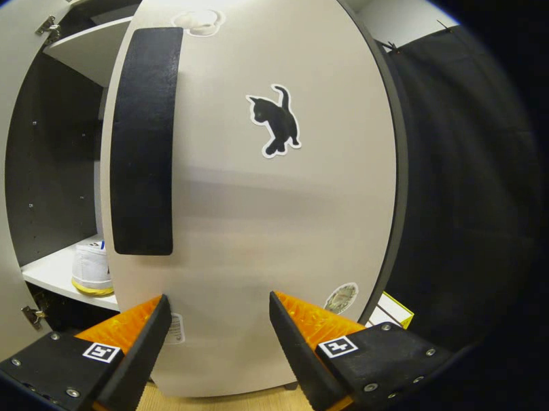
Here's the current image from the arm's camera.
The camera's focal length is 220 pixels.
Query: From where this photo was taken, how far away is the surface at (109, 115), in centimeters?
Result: Roughly 8.9 centimeters.
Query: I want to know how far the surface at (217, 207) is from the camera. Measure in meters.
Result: It's about 0.131 meters away.
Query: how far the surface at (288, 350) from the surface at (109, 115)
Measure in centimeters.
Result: Roughly 18.3 centimeters.
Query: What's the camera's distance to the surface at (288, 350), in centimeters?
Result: Roughly 9.3 centimeters.
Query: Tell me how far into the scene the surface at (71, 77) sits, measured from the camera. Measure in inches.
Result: It's roughly 8.7 inches from the lens.
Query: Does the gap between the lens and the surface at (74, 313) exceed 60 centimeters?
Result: Nope
